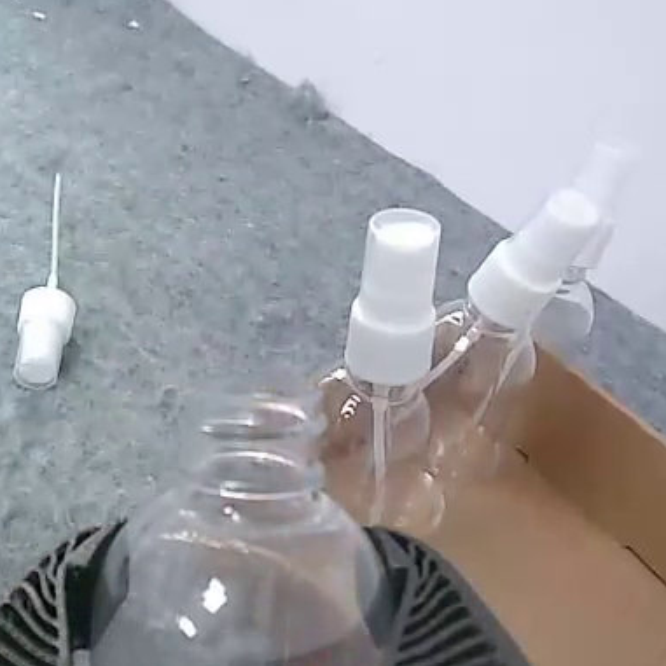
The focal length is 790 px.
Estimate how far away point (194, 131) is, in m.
0.501
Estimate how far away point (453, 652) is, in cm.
9.5
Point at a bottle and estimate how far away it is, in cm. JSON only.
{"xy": [242, 602], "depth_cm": 10.6}
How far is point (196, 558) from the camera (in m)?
0.109
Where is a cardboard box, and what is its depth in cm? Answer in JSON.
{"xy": [642, 588], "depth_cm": 31.6}
